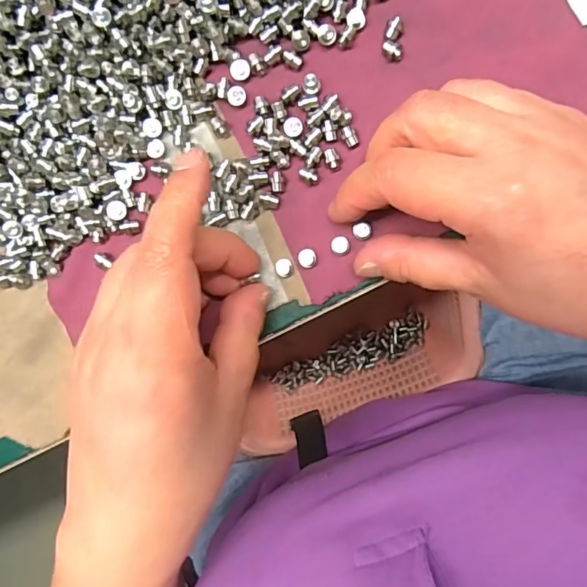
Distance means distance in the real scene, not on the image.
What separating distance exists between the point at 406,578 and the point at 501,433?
0.254 feet

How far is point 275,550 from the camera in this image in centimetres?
22.3

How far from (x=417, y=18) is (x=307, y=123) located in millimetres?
64

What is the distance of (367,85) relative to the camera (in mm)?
226

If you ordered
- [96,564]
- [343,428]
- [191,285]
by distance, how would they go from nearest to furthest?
[191,285]
[96,564]
[343,428]

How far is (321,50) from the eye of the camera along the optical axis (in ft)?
0.743

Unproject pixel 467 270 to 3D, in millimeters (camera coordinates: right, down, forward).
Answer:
(66, -9, 196)

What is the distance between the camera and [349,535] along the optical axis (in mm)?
212

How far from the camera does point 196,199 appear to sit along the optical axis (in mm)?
174

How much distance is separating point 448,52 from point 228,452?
18.8 centimetres

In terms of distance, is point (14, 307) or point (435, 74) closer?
point (435, 74)

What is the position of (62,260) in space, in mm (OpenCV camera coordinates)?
(-108, -16, 242)

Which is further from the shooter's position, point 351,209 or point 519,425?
point 519,425

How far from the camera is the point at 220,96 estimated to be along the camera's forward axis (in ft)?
0.751

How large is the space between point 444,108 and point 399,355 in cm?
31.3

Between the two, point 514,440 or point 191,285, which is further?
point 514,440

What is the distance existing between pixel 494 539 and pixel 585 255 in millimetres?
109

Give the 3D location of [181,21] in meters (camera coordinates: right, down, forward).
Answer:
(-0.047, -0.115, 0.220)

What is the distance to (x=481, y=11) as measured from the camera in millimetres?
216

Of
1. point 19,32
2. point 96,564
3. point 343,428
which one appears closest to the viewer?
point 96,564

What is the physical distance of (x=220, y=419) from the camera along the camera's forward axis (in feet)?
0.621

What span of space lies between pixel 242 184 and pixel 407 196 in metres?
0.082

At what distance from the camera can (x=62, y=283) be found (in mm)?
243
